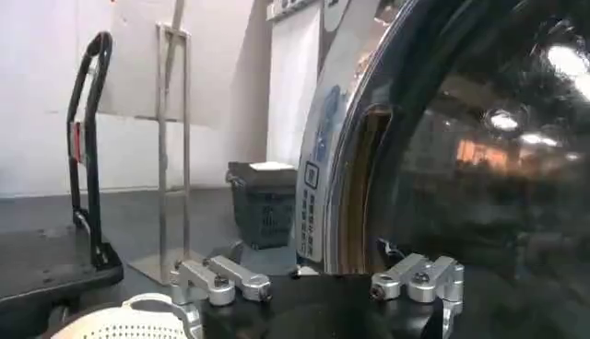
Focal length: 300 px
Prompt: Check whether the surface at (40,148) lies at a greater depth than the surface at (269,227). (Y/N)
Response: Y

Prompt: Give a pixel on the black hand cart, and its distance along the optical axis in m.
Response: (88,138), 0.8 m

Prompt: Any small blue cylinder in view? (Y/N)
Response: N

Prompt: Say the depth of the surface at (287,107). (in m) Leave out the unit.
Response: 1.8

